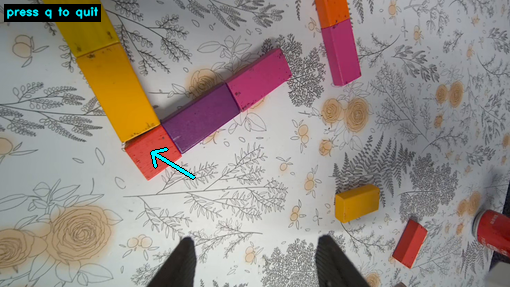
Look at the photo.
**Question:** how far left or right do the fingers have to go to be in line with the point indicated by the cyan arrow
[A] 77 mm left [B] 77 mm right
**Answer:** A

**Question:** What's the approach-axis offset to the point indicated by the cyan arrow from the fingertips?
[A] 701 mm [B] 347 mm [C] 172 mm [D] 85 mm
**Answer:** D

